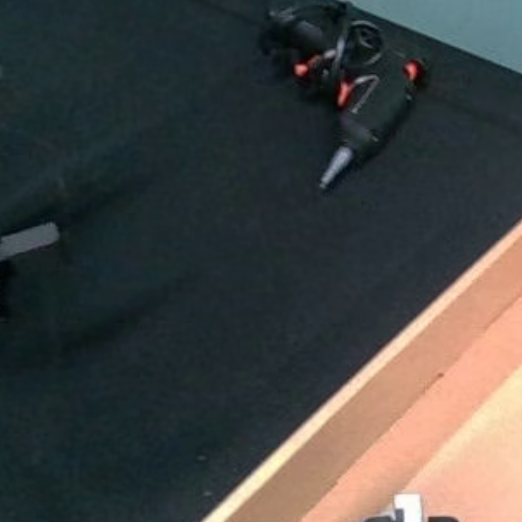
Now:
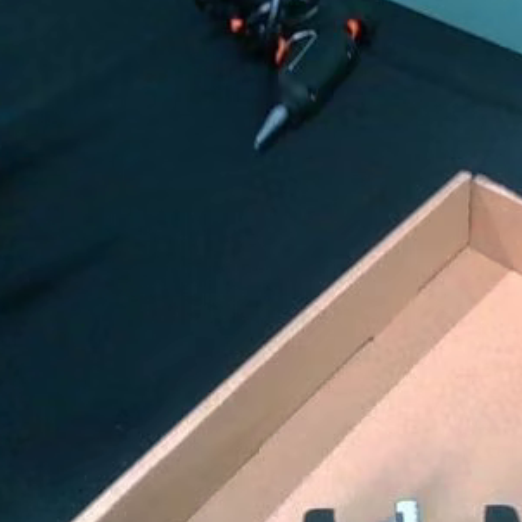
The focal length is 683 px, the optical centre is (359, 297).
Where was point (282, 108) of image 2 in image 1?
[347, 149]
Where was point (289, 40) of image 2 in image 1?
[352, 84]
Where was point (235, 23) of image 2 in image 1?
[300, 68]
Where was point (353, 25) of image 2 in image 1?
[411, 67]
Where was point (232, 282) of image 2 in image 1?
[304, 318]
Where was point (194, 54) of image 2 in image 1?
[258, 96]
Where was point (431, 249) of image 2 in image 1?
[499, 289]
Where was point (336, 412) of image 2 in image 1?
[410, 445]
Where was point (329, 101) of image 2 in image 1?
[390, 142]
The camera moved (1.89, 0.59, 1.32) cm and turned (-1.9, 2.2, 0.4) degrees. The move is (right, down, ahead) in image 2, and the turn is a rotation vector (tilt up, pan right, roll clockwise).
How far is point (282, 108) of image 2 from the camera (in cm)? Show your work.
In image 1: (347, 149)
Lens distortion: small
Corrected for the turn = (347, 149) rotated by (1.9, -2.2, -0.4) degrees = (319, 125)
Disparity in x = 319 - 282 = 37 px
Pixels from centre = 319 - 359 = -40 px
Depth = (focal length × move right - pixels from centre × move ahead) / disparity = (683 × 1.89 - (-40) × 1.32) / 37 = (1290.87 - (-52.8)) / 37 = 1343.67 / 37 = 36.3 cm
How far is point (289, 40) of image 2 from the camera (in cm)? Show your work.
In image 1: (352, 84)
Lens distortion: small
Corrected for the turn = (352, 84) rotated by (1.9, -2.2, -0.4) degrees = (324, 59)
Disparity in x = 324 - 289 = 35 px
Pixels from centre = 324 - 359 = -35 px
Depth = (focal length × move right - pixels from centre × move ahead) / disparity = (683 × 1.89 - (-35) × 1.32) / 35 = (1290.87 - (-46.2)) / 35 = 1337.07 / 35 = 38.2 cm
